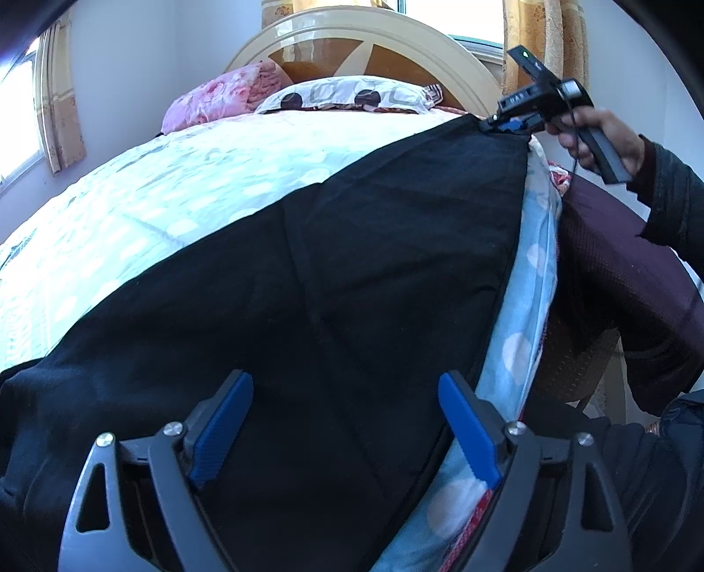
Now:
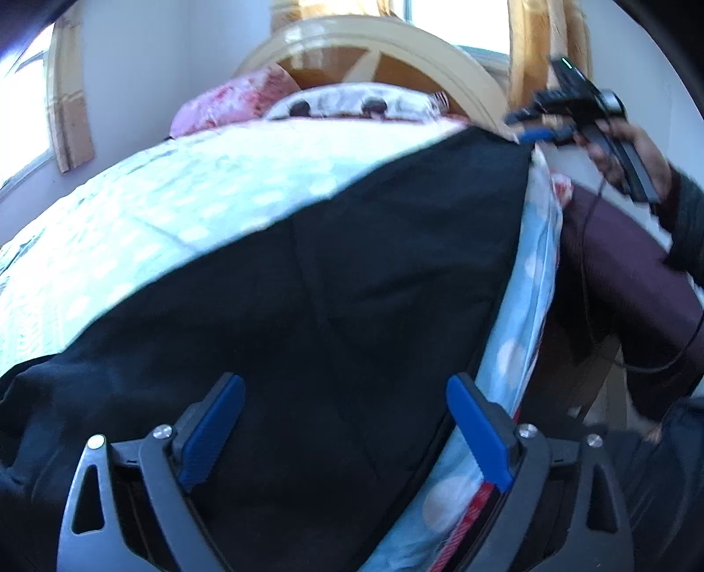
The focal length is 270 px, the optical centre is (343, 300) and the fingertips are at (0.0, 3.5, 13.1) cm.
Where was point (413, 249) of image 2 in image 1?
[411, 237]
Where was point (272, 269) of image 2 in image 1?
[260, 261]
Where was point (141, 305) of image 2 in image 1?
[127, 304]
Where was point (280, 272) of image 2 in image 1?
[270, 264]
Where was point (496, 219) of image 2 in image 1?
[497, 207]
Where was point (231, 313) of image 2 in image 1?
[217, 310]
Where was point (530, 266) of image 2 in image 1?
[533, 256]
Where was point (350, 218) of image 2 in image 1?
[344, 204]
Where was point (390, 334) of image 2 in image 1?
[389, 327]
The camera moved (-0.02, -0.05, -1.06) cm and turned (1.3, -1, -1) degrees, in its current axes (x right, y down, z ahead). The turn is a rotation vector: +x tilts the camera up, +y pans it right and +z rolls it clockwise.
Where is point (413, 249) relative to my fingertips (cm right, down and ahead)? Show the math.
In image 1: (411, 237)
Lens distortion: small
Without the rotation = (411, 237) rotated by (-1.3, 1, 1) degrees = (417, 244)
Disparity in y = 244 − 249 = -5 px, too small to triangulate
Depth by eye ≈ 17.8 cm
Right of the camera ≈ 4.8 cm
Down from the camera ≈ -3.5 cm
From the fingertips = (right, down, depth) − fingertips = (4.8, -3.5, 17.8) − (0.0, 3.5, 13.1) = (4.8, -7.0, 4.7) cm
Between the fingers? no
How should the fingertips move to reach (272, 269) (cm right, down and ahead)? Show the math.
In image 1: (260, 261)
Lens distortion: small
Without the rotation = (260, 261) rotated by (-1.3, 1, 1) degrees = (266, 266)
Disparity in x = 266 − 272 = -6 px, too small to triangulate
Depth by eye ≈ 15.7 cm
Right of the camera ≈ -4.3 cm
Down from the camera ≈ -1.9 cm
From the fingertips = (right, down, depth) − fingertips = (-4.3, -1.9, 15.7) − (0.0, 3.5, 13.1) = (-4.3, -5.4, 2.6) cm
Between the fingers? no
